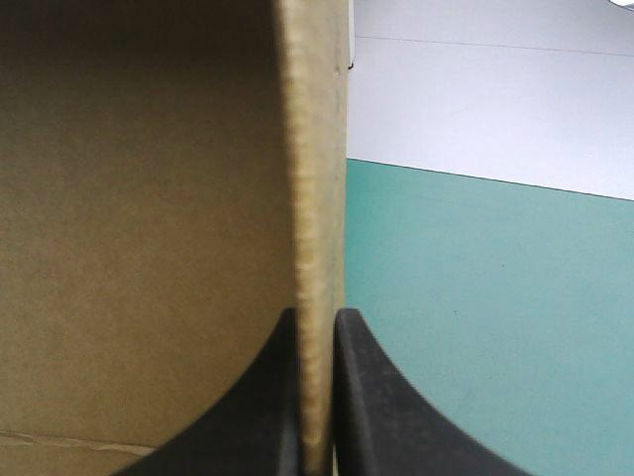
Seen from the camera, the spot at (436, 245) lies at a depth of 60.6cm.
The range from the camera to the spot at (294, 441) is 7.0cm.
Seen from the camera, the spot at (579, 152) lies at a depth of 65.5cm.
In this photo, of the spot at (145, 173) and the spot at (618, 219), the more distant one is the spot at (618, 219).
